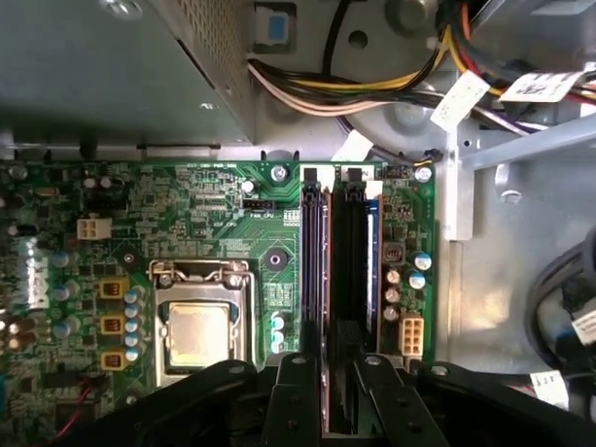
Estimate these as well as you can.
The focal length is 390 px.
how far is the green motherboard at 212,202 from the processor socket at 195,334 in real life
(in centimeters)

roughly 6.7 cm

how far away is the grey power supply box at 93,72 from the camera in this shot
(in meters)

0.095 m from the camera.

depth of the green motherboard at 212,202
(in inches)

It's about 7.6 in away.

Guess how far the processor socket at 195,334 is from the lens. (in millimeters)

It's roughly 192 mm from the lens.

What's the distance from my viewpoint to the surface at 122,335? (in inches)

It's about 7.7 in away.

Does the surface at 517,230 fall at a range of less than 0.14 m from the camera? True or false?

False.

